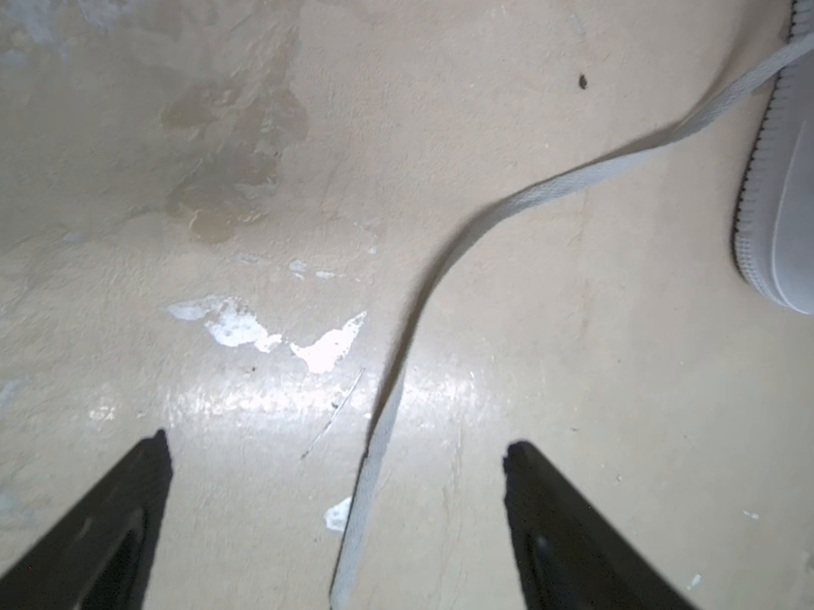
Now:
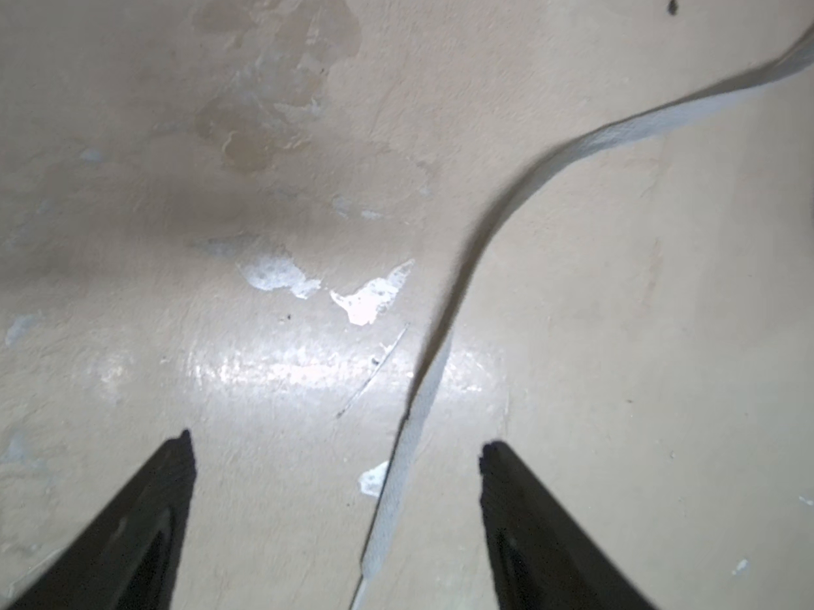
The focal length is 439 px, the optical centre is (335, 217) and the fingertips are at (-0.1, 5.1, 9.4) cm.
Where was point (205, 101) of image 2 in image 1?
[174, 185]
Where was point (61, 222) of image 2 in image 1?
[46, 296]
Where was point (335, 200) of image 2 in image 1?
[291, 263]
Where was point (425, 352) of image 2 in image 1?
[380, 394]
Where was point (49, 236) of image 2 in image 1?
[36, 309]
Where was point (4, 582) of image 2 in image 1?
out of view
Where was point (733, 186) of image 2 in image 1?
[652, 231]
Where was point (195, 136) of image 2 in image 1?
[165, 216]
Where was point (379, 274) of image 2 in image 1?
[334, 327]
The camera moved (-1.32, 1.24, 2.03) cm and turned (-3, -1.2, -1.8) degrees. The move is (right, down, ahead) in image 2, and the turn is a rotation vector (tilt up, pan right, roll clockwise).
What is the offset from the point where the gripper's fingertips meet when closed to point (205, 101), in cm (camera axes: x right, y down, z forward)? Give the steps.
In image 1: (174, 185)
Lens distortion: small, but non-square pixels can throw off triangulation
Estimated depth ≈ 13.0 cm
Right of the camera ≈ -3.8 cm
Down from the camera ≈ -3.2 cm
From the fingertips = (right, down, depth) - fingertips = (-3.8, -3.2, 13.0) - (-0.1, 5.1, 9.4) = (-3.7, -8.3, 3.6) cm
Between the fingers? no
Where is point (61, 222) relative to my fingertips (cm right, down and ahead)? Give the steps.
In image 1: (46, 296)
Lens distortion: small, but non-square pixels can throw off triangulation
Estimated depth ≈ 12.7 cm
Right of the camera = (x - centre x) * depth / focal length = (61 - 335) * 12.7 / 439 = -7.9 cm
Down from the camera = (y - centre y) * depth / focal length = (222 - 217) * 12.7 / 439 = 0.1 cm
From the fingertips = (right, down, depth) - fingertips = (-7.9, 0.1, 12.7) - (-0.1, 5.1, 9.4) = (-7.8, -5.0, 3.3) cm
Between the fingers? no
